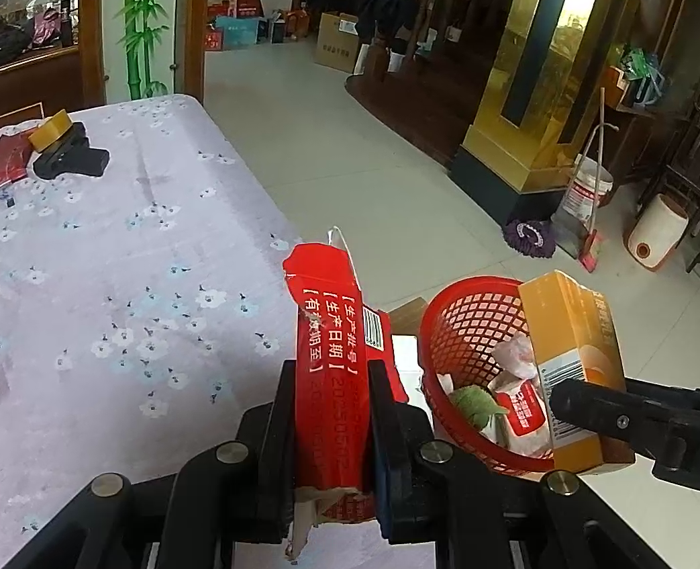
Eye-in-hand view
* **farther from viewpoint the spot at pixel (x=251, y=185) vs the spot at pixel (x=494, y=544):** the spot at pixel (x=251, y=185)
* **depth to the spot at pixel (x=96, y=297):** 13.1 inches
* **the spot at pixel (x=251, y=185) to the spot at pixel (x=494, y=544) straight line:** 19.3 inches
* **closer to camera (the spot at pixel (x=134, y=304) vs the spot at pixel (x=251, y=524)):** the spot at pixel (x=251, y=524)
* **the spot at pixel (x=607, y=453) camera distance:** 5.4 inches
